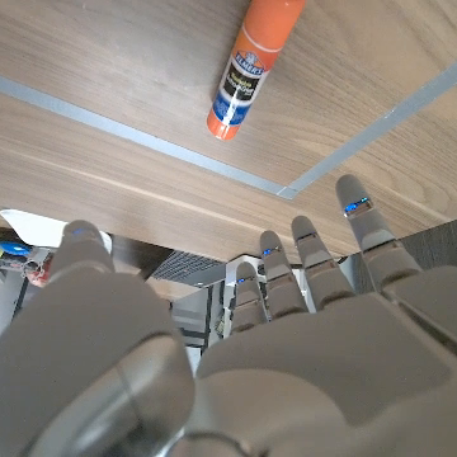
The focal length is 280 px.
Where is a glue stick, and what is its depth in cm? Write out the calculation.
Position in the image: (254, 66)
Edge pixels: (231, 54), (268, 73)
Size in the image = √((268 - 231)² + (73 - 54)²) = 42 px
Physical size ≈ 2.6 cm
Depth = focal length · physical size / size in the image = 280 · 2.6 / 42 = 17.3 cm
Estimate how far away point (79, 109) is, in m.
0.254
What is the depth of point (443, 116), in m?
0.232
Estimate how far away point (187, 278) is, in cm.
78.0
